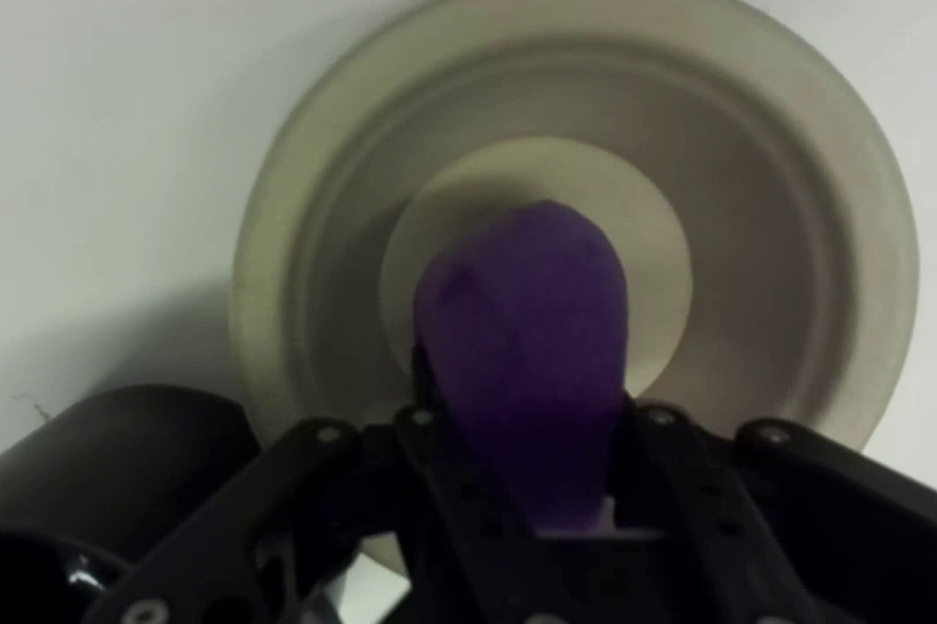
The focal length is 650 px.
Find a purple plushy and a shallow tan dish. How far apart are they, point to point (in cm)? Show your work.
Purple plushy: pixel (539, 308), depth ≈ 13.3 cm
Shallow tan dish: pixel (872, 253), depth ≈ 14.4 cm
Offset in the image plane ≈ 7.8 cm
Depth offset = 14.4 - 13.3 = 1.1 cm
Total distance = sqrt(offset in the image plane^2 + depth offset^2) = sqrt(7.8^2 + 1.1^2) = 7.9 cm
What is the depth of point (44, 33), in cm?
18.0
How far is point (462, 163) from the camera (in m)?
0.177
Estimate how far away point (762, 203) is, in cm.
15.4
